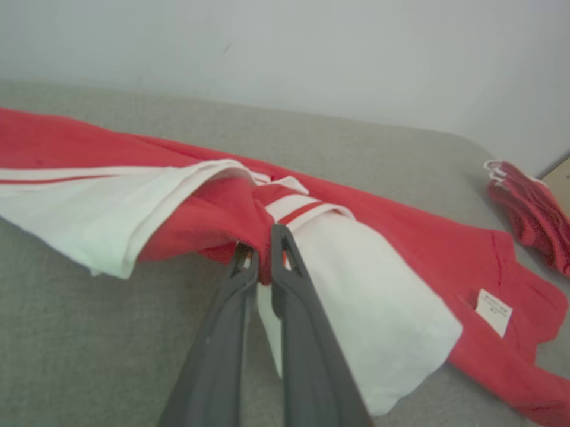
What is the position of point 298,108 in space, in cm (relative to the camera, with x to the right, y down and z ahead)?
(2.5, -19.8, 55.0)

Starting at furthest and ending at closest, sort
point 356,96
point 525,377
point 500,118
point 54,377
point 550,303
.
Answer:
point 500,118 → point 356,96 → point 550,303 → point 525,377 → point 54,377

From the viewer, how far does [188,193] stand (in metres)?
0.115

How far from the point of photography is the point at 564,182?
43.54 inches

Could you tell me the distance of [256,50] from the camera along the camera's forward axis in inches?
17.65

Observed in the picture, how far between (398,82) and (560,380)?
1.761 ft

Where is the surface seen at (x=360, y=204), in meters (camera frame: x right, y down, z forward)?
(0.061, -0.007, 0.240)

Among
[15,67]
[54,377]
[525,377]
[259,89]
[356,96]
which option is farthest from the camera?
[356,96]

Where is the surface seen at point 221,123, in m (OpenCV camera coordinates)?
(-0.062, -0.089, 0.283)

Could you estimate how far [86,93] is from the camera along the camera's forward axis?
0.247 meters

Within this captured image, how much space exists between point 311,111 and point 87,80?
37.6cm

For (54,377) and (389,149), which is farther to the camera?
(389,149)

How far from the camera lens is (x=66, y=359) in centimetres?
11.2

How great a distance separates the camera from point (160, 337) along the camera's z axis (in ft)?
0.436

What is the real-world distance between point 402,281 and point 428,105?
639 mm

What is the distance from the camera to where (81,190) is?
12.5 cm

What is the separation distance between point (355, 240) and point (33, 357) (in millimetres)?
152

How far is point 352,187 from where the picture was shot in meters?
0.278

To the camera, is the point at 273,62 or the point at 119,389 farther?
the point at 273,62

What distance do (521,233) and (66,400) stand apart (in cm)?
42.4

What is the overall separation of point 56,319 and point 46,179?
0.071 m

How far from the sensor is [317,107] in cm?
56.5

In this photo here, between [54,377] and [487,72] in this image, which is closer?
[54,377]
